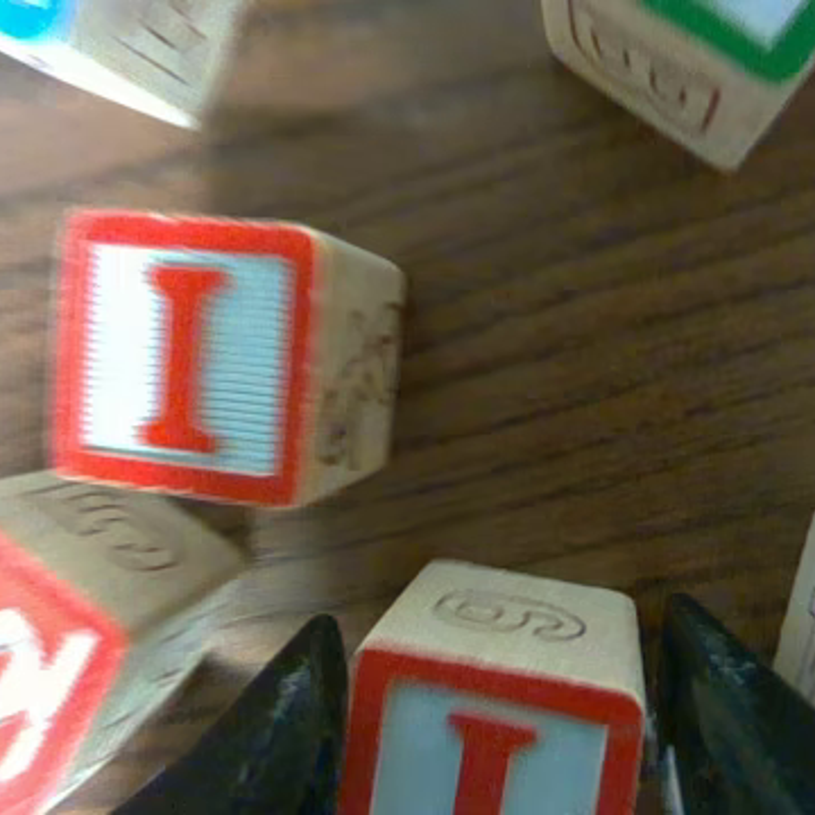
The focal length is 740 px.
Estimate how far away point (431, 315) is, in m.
0.104
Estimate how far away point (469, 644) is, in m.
0.077
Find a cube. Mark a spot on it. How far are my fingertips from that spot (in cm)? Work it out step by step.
Where the fingertips would meet: at (482, 674), depth: about 9.5 cm
Cube: at (227, 315), depth: about 7.6 cm
Forward = object depth - fingertip depth = 7.6 - 9.5 = -1.9 cm
Right of the fingertips: about -2.7 cm
Down from the fingertips: about -4.4 cm
Total distance = sqrt(forward^2 + right^2 + down^2) = sqrt((-1.9)^2 + (-2.7)^2 + (-4.4)^2) = 5.5 cm
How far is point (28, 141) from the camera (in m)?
0.113
